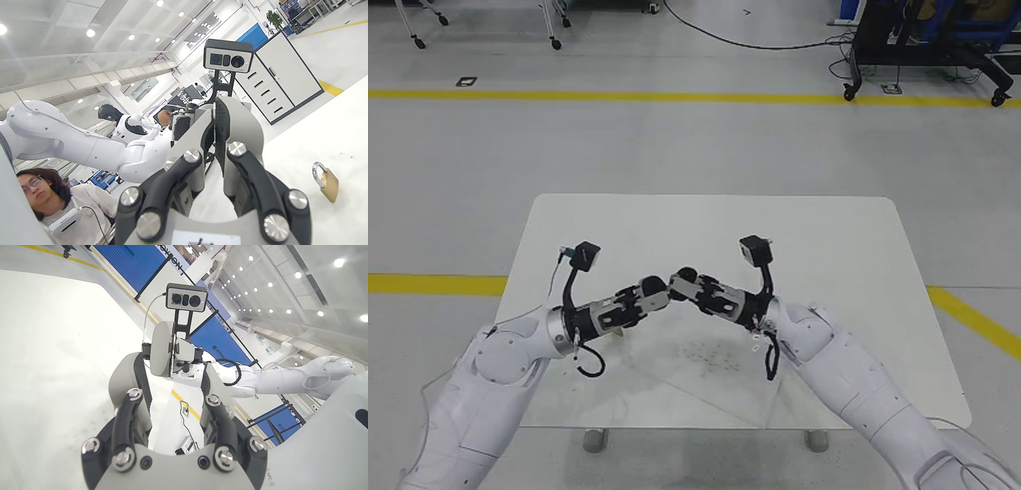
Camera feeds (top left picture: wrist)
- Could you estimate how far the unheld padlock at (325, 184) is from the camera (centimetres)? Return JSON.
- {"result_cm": 27.0}
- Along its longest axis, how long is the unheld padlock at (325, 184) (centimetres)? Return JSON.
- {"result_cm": 6.5}
